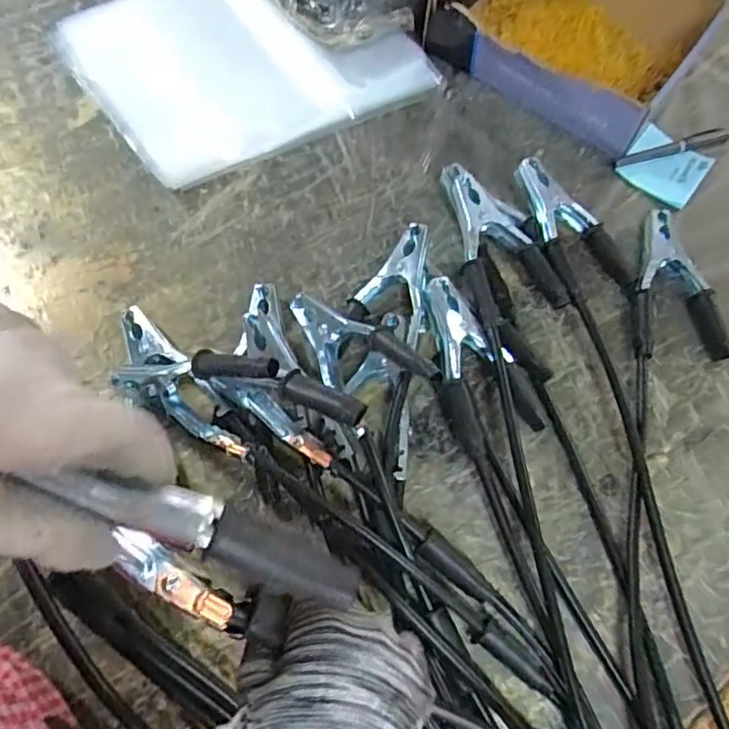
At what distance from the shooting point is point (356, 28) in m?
0.604

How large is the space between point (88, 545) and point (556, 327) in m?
0.424

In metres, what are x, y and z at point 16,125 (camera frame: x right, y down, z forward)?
(-0.351, -0.241, 0.605)

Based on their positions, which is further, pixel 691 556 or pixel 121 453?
pixel 691 556

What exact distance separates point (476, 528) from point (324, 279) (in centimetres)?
25.4

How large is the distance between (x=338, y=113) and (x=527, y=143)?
195 mm

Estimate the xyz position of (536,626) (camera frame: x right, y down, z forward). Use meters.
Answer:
(0.127, 0.192, 0.440)

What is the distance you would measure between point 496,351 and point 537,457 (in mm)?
93

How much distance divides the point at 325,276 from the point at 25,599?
1.144 ft

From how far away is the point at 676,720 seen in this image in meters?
0.420

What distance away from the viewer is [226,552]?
0.224 meters

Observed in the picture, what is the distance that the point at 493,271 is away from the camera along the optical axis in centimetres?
52.3

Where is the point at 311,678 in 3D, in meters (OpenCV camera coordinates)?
(-0.023, 0.134, 0.257)

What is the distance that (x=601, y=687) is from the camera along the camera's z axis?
0.432 meters

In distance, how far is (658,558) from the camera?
0.465 meters

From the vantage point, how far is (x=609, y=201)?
58.5 cm

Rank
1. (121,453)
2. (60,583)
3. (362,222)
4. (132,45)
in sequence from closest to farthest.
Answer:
(121,453)
(60,583)
(362,222)
(132,45)

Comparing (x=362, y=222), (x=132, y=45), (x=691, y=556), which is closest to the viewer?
(x=691, y=556)

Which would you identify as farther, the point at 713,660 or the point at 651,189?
the point at 651,189

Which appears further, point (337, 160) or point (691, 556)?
point (337, 160)

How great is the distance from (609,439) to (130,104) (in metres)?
0.564

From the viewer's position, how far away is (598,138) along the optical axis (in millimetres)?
586

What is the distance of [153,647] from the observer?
15.67 inches
